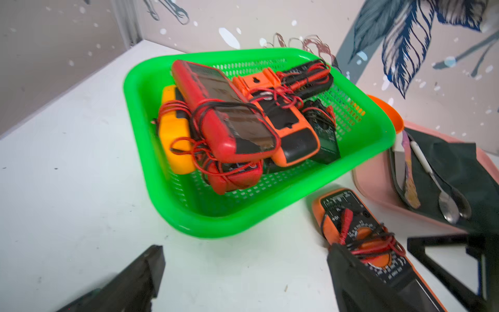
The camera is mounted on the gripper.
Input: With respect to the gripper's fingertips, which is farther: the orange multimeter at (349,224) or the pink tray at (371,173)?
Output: pink tray
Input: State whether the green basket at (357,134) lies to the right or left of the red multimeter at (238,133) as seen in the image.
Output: right
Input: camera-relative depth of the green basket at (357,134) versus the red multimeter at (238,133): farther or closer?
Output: farther
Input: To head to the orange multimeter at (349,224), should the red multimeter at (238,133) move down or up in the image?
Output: down
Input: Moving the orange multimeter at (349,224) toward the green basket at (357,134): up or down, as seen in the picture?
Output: up
